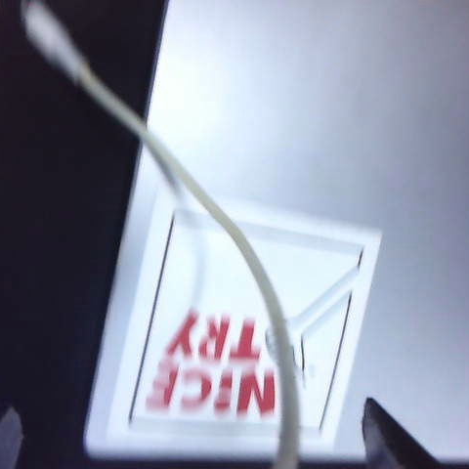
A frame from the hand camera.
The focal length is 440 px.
State the gripper-frame displacement from the fingertips to the plug seen at (40, 23).
left: 6.1 centimetres, up: 6.3 centimetres, forward: 10.6 centimetres

Robot self-check: advance 17 centimetres in gripper direction; still short of the laptop lid seen at (358, 128)? (Y/N)
N

What left-right shift would put the TCP in line with the laptop lid seen at (358, 128)?
right: 5.5 centimetres

For the laptop lid seen at (358, 128), give the up-or-down offset from the gripper's boresight in the wrist image.
up: 2.4 centimetres

